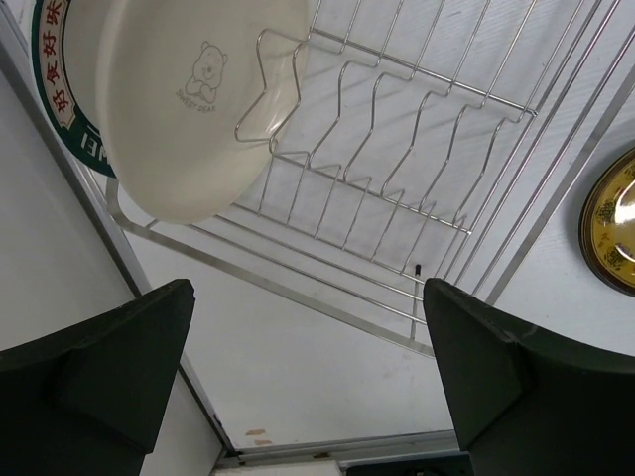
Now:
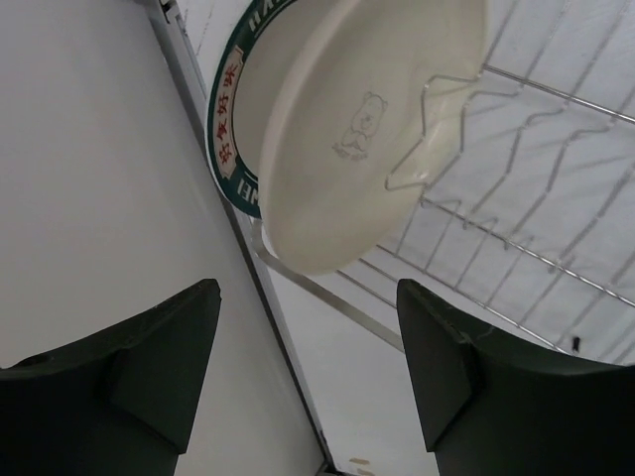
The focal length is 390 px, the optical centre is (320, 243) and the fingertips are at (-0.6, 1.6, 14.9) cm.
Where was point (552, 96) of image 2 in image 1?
[368, 55]
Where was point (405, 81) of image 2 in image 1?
[241, 37]
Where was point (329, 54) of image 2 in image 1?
out of view
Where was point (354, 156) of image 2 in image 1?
[202, 107]
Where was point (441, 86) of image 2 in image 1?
[277, 47]
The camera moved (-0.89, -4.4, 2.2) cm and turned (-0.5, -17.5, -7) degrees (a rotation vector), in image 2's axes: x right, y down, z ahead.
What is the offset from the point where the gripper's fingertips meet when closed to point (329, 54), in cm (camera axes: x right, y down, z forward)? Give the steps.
In image 1: out of view, so can't triangulate
Depth ≈ 15.8 cm
Right of the camera = (x − centre x) × depth / focal length = (329 − 320) × 15.8 / 390 = 0.4 cm
Down from the camera = (y − centre y) × depth / focal length = (54 − 243) × 15.8 / 390 = -7.7 cm
Offset = (right, down, depth) − fingertips = (0.4, -7.7, 15.8) − (-0.6, 1.6, 14.9) = (1.0, -9.3, 0.9) cm
Between the fingers? no
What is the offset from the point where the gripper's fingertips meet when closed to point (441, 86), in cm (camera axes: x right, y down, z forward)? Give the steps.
In image 1: (277, 47)
Lens distortion: small
Without the rotation = (277, 47) rotated by (0.5, 17.5, 7) degrees = (423, 42)
Shift in y = 42 − 86 = -44 px
Pixels from centre = 42 − 243 = -201 px
Depth = (focal length × move down − pixels from centre × move ahead) / shift = (390 × (-4.4) − (-201) × 2.2) / (-44) = (-1716 − (-442.2)) / (-44) = -1273.8 / (-44) = 28.9 cm
Right of the camera = (x − centre x) × depth / focal length = (441 − 320) × 28.9 / 390 = 9.0 cm
Down from the camera = (y − centre y) × depth / focal length = (86 − 243) × 28.9 / 390 = -11.6 cm
Offset = (right, down, depth) − fingertips = (9.0, -11.6, 28.9) − (-0.6, 1.6, 14.9) = (9.6, -13.2, 14.0) cm
Between the fingers? no
